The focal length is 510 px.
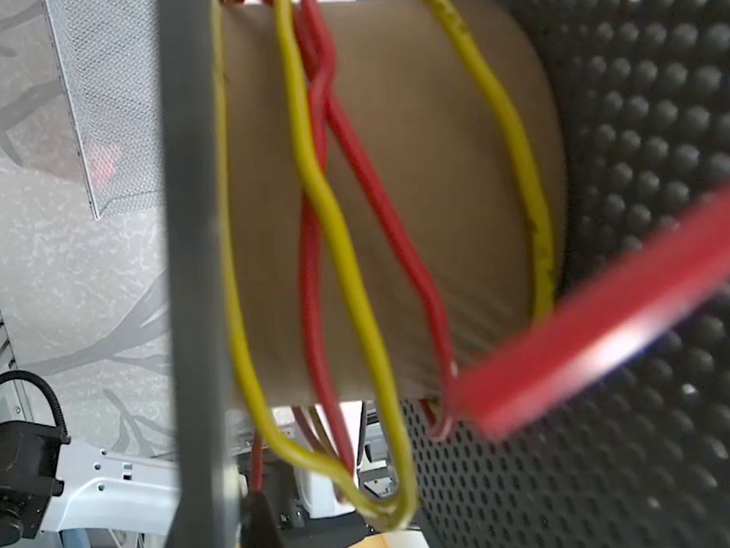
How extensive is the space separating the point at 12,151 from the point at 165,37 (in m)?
0.733

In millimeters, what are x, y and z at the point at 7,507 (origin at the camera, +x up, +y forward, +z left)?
(-188, 390, 300)

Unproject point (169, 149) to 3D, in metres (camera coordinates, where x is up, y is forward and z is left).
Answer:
(0.010, 0.040, 0.016)

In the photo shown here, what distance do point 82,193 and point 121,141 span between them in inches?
4.43

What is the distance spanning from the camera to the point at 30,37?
56.2cm

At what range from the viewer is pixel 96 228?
671 mm

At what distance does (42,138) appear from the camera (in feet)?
1.986

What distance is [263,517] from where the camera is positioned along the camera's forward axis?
84mm

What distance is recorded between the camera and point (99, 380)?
75.1cm

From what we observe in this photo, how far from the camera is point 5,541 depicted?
0.403 metres

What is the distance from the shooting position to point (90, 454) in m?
0.450

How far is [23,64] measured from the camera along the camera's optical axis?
56.8 centimetres

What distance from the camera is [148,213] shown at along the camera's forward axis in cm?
68.9

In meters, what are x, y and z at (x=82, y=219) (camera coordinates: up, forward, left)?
(0.070, 0.661, 0.403)
